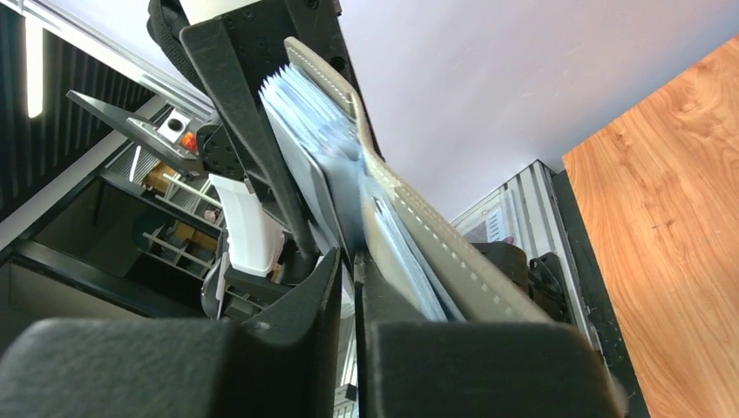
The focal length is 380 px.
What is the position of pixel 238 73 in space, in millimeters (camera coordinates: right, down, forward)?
(-59, -62, 173)

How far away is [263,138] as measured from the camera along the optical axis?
0.543 feet

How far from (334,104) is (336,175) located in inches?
1.10

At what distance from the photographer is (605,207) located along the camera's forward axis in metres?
0.496

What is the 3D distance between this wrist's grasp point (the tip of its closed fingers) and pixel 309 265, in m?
0.366

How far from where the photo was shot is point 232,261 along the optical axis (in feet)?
1.502

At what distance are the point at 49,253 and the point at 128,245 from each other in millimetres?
725

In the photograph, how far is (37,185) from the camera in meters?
3.459

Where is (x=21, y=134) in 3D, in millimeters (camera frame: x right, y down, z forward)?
(-2716, -570, 2926)

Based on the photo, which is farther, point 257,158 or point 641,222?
point 641,222

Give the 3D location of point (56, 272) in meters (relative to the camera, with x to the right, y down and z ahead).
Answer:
(-2.876, 0.607, 3.443)

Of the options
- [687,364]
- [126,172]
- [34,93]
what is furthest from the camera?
[126,172]

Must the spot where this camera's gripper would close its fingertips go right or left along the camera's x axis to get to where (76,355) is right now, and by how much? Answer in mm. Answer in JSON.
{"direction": "left", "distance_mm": 19}

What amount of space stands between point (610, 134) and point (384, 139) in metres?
0.359

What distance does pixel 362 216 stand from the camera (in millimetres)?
125

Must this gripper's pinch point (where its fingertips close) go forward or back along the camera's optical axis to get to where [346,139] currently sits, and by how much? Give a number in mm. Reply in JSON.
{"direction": "back", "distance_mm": 26}

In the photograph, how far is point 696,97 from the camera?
46.4 cm

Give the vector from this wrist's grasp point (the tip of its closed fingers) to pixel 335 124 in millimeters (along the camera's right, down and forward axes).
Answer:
(-5, -48, -22)

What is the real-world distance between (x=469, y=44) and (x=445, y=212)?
0.349 m

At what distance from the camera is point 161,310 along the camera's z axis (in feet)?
12.495

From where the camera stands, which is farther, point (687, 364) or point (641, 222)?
point (641, 222)

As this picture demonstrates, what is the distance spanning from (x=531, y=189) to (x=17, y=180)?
13.546ft

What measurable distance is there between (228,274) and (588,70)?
58.3cm

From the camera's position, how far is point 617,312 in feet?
1.345

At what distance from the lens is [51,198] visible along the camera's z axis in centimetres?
354.3

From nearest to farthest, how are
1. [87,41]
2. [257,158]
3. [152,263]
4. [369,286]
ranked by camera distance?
[369,286], [257,158], [87,41], [152,263]
